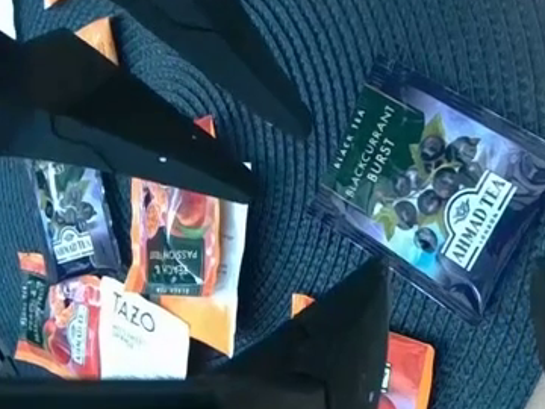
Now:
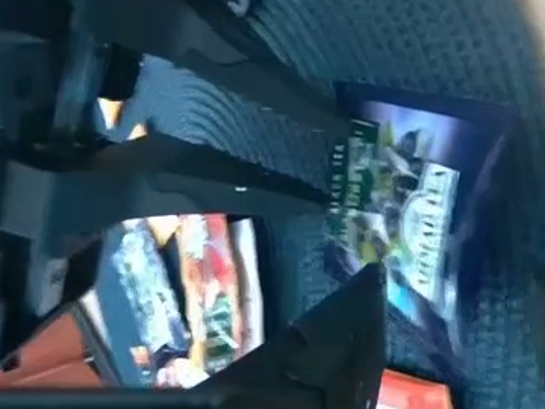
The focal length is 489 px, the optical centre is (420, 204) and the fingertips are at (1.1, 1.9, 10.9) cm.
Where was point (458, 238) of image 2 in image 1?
[502, 233]
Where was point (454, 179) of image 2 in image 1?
[511, 191]
